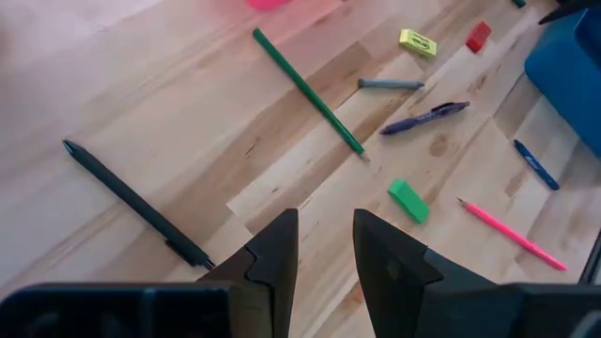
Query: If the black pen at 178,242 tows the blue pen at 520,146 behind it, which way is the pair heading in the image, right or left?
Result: Left.
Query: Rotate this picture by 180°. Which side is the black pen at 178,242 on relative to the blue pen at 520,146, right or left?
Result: Right.
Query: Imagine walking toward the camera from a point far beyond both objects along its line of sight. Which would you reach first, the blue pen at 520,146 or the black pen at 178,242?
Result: The blue pen.
